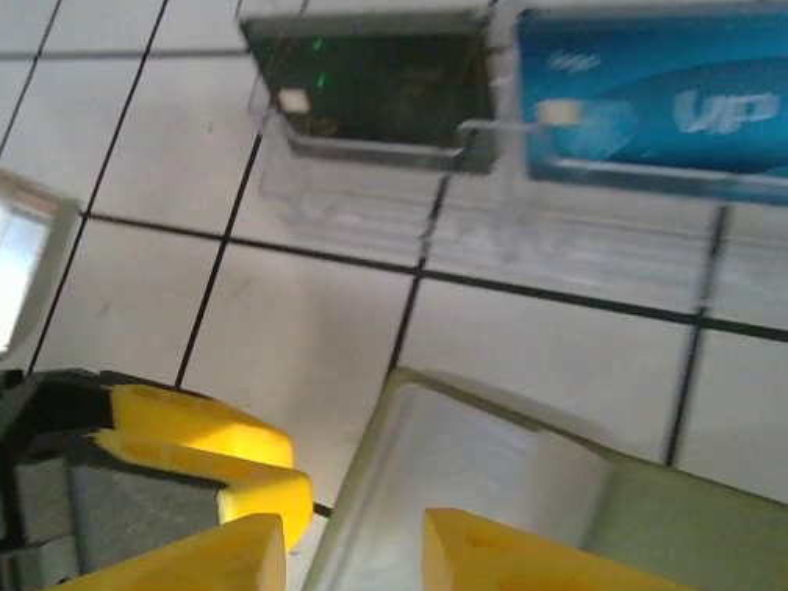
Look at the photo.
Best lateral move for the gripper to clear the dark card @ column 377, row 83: left.
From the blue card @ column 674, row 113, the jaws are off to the left as seen in the photo.
